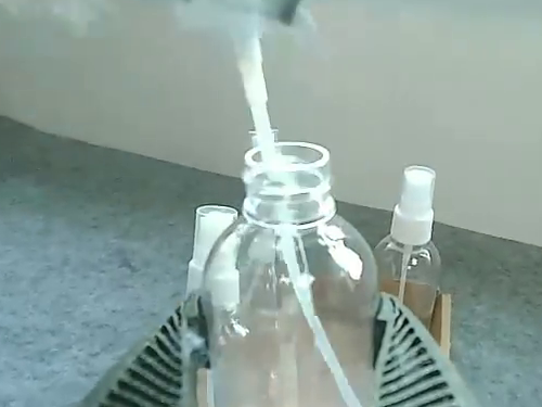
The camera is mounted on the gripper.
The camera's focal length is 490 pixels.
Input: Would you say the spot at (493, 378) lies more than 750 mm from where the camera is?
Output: No.
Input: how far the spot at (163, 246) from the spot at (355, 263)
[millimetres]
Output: 354 mm.
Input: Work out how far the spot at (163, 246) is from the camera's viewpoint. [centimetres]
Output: 44.5 cm.
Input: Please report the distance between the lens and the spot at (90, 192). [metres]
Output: 0.537 m.
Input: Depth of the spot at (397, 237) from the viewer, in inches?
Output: 10.8 in.
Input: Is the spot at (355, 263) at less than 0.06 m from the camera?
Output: No.
